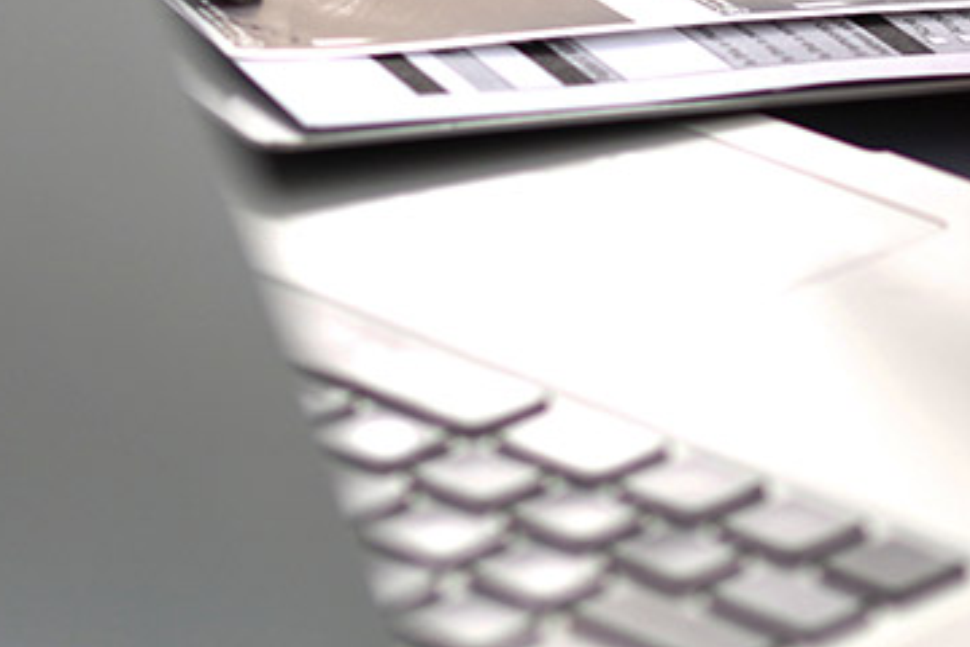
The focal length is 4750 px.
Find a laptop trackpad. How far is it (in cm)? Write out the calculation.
Location: (591, 243)
Edges: (278, 265), (939, 222)
Span in the image = sqrt((939 - 278)^2 + (265 - 222)^2) = 662 px
Real span: about 10.5 cm
Distance from the camera = focal length * real span / span in the image = 4750 * 10.5 / 662 = 75.3 cm
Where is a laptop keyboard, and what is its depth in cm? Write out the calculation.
Location: (577, 532)
Edges: (313, 432), (930, 597)
Span in the image = sqrt((930 - 313)^2 + (597 - 432)^2) = 639 px
Real span: about 8.9 cm
Distance from the camera = focal length * real span / span in the image = 4750 * 8.9 / 639 = 66.2 cm
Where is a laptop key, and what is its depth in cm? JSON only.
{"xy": [674, 632], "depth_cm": 64.4}
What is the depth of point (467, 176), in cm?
77.0
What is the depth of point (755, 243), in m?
0.75
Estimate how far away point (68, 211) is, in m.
0.59
